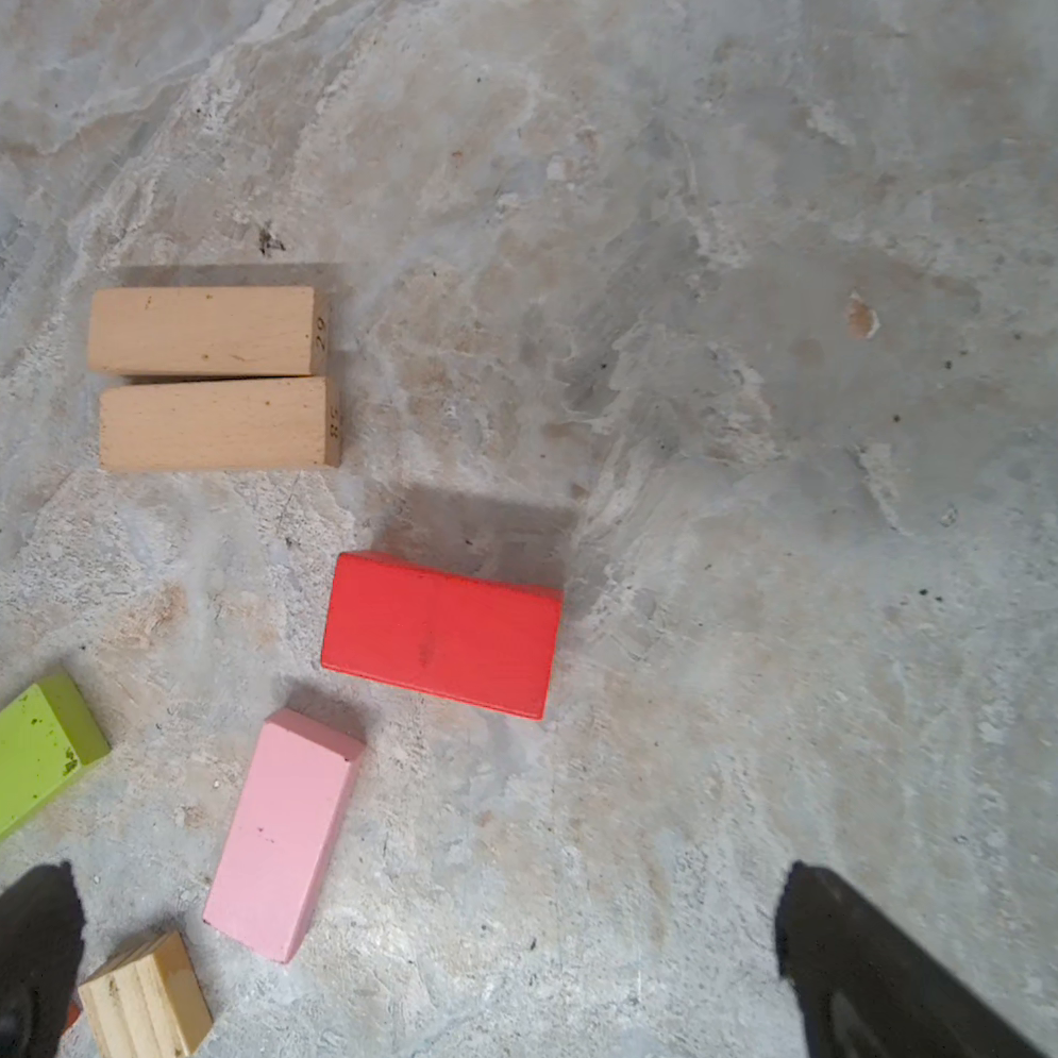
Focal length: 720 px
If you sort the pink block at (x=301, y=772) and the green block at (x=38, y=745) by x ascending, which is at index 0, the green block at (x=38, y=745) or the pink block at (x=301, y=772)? The green block
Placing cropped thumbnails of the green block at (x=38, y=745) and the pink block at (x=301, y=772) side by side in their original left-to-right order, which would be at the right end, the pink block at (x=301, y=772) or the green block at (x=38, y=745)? The pink block
